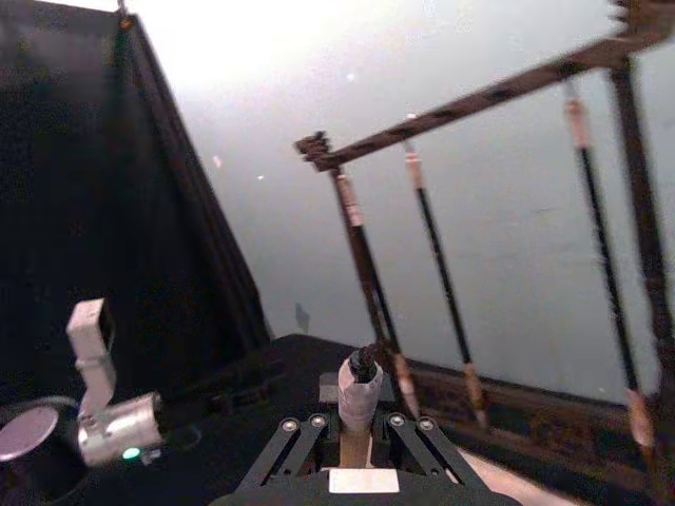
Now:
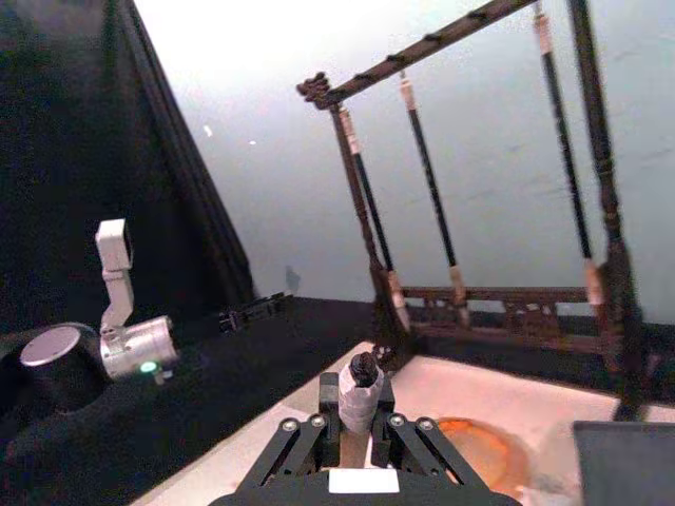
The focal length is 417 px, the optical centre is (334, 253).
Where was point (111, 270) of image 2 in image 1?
[87, 358]
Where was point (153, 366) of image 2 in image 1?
[136, 451]
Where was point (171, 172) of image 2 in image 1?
[180, 203]
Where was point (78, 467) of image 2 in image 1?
out of view
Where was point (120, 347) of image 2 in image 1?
[100, 433]
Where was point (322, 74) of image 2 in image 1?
[321, 134]
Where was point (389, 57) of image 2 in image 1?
[393, 128]
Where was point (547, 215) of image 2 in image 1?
[579, 289]
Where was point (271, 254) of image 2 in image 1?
[281, 290]
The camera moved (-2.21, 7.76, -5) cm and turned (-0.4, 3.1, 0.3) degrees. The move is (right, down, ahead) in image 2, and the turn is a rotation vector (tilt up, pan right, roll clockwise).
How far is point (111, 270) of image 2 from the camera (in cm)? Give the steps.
Match in image 1: (87, 358)
Lens distortion: small
With the camera's turn undone = (87, 358) rotated by (0.4, -3.1, -0.3) degrees = (57, 360)
Parallax in y = 360 − 270 = 90 px
Pixels from centre = 360 − 253 = 107 px
Depth = (focal length × move down − pixels from centre × move ahead) ÷ parallax = (417 × 7.76 − 107 × (-5)) ÷ 90 = (3235.92 − (-535)) ÷ 90 = 3770.92 ÷ 90 = 41.9 cm
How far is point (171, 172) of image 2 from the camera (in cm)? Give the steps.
Match in image 1: (180, 203)
Lens distortion: small
With the camera's turn undone = (180, 203) rotated by (0.4, -3.1, -0.3) degrees = (153, 200)
Parallax in y = 200 − 172 = 28 px
Pixels from centre = 200 − 253 = -53 px
Depth = (focal length × move down − pixels from centre × move ahead) ÷ parallax = (417 × 7.76 − (-53) × (-5)) ÷ 28 = (3235.92 − 265) ÷ 28 = 2970.92 ÷ 28 = 106.1 cm
